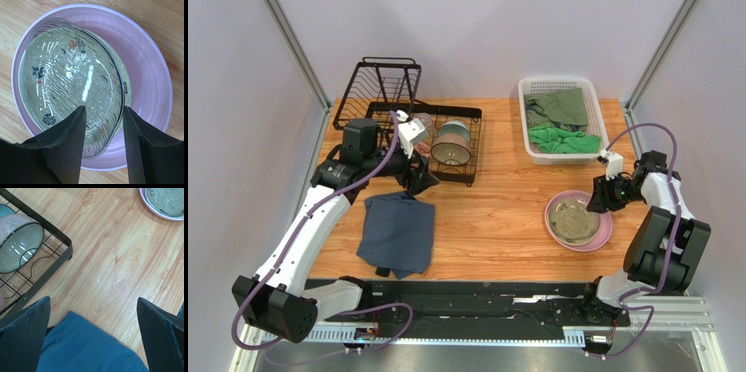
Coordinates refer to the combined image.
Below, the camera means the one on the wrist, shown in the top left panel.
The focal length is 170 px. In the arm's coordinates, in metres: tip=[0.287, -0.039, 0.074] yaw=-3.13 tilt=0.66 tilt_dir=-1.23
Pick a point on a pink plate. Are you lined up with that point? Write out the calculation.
Pink plate: at (146, 69)
Going straight down, the gripper lands at: (113, 97)
Offset right in the picture ≈ 0.035 m
Offset up in the picture ≈ 0.032 m
Picture right, in the arm's axes = (cos(yaw), sin(yaw)) = (cos(-3.13), sin(-3.13)) = (-1.000, -0.012)
Picture up, in the arm's axes = (-sin(yaw), cos(yaw)) = (0.012, -1.000)
Move = offset right × picture right + offset up × picture up = 0.035 × (-1.000, -0.012) + 0.032 × (0.012, -1.000) = (-0.035, -0.032) m
Target = tip + move = (0.287, -0.039) + (-0.035, -0.032) = (0.252, -0.071) m
Length of the move = √((-0.035)² + (-0.032)²) = 0.047 m
Lined up (within 0.02 m)? 0.047 ≥ 0.02, so no
